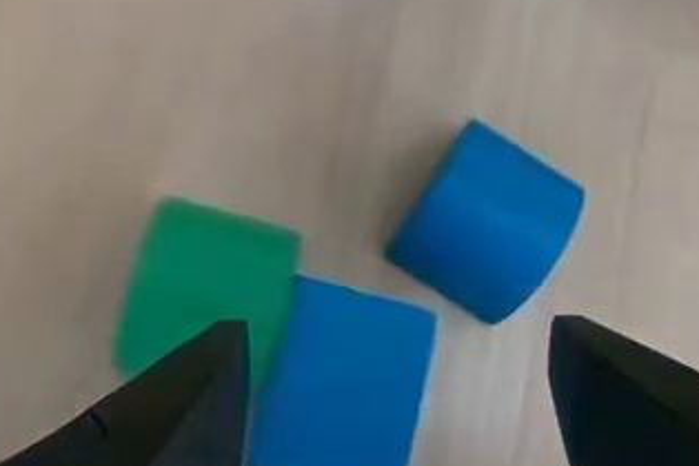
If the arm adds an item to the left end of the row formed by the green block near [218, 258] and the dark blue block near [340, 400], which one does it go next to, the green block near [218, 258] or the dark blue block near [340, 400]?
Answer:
The green block
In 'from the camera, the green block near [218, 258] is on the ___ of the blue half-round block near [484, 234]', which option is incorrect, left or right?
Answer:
Right
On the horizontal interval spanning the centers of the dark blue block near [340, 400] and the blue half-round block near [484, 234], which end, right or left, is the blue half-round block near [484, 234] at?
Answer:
Right
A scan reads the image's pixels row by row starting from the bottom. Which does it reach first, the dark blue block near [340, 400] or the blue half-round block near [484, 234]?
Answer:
The dark blue block
